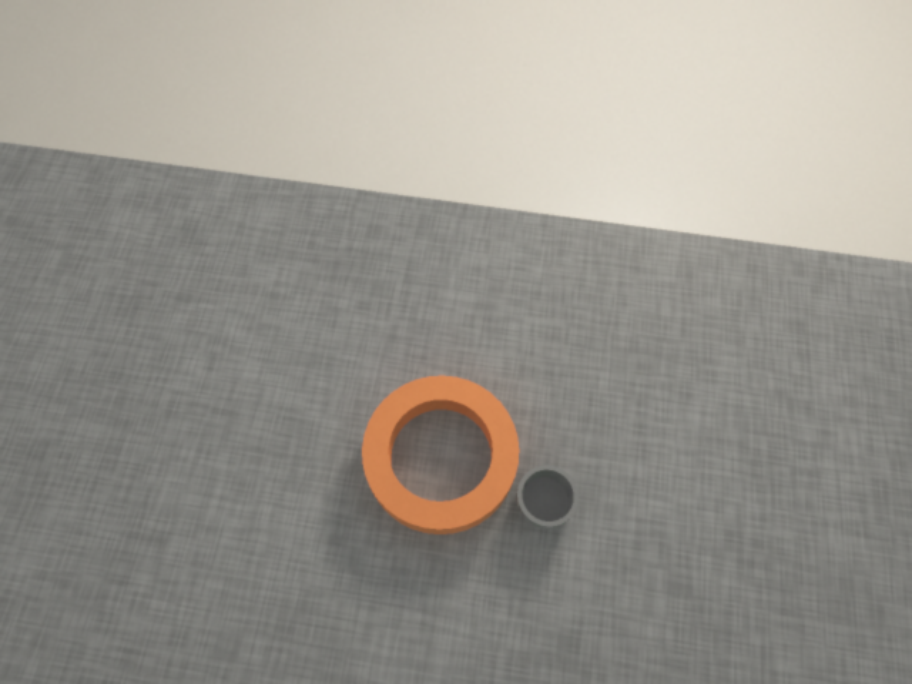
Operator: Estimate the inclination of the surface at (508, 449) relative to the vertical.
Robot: Approximately 90°.
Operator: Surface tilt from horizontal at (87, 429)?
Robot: Approximately 0°.
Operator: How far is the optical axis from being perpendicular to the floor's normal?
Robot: Approximately 66°.
